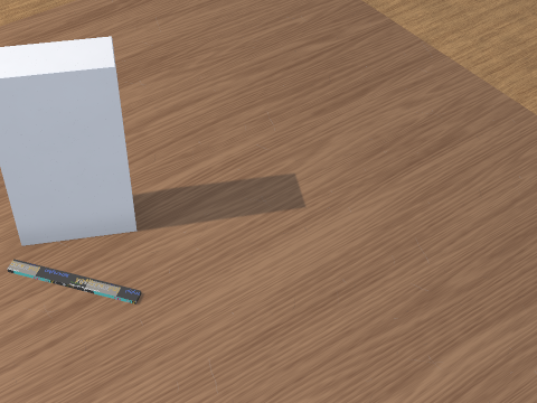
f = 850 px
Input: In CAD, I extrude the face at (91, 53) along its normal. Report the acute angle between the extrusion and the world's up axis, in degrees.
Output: 0
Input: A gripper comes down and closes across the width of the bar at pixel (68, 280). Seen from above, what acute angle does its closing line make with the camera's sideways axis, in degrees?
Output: 75
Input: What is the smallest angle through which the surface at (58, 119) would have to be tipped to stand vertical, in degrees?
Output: 0
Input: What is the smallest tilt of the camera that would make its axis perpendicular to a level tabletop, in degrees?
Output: 46
